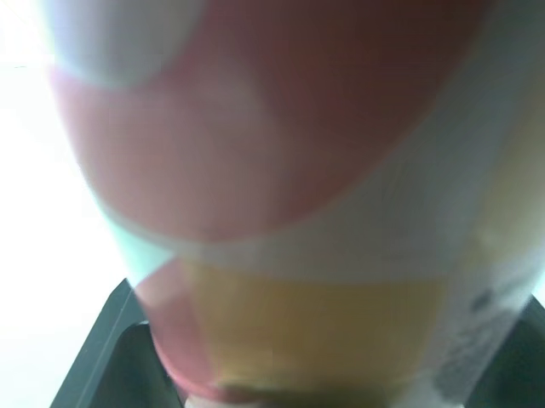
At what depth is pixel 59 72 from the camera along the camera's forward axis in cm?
5.7

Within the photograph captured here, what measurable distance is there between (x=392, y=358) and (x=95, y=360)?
5.6cm

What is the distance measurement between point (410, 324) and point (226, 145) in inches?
1.83

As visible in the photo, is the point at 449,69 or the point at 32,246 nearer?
the point at 449,69

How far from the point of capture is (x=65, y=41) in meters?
0.05

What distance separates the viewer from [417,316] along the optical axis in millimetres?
62

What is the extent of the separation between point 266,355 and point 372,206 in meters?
0.04

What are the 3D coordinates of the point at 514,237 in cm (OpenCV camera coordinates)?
(4.5, 0.6, 6.2)

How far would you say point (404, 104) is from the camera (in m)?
0.05

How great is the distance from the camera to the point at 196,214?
5.7 cm

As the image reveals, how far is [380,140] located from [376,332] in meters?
0.04

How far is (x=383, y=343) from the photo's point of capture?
0.06 m

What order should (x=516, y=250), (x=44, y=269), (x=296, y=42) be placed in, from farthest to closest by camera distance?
(x=44, y=269) > (x=516, y=250) > (x=296, y=42)

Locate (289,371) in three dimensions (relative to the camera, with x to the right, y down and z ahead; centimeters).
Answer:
(0.3, 3.4, 6.7)

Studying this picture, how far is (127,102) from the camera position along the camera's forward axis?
2.06 inches

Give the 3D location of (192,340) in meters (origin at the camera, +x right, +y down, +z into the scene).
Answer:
(-0.017, 0.028, 0.069)

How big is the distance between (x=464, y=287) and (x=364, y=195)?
0.094 ft

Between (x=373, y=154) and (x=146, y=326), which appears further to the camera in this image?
(x=146, y=326)

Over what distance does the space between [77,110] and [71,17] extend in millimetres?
14

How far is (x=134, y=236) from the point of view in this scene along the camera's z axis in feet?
0.21

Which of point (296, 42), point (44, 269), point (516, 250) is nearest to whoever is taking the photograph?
point (296, 42)

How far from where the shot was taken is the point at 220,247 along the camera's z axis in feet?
0.19
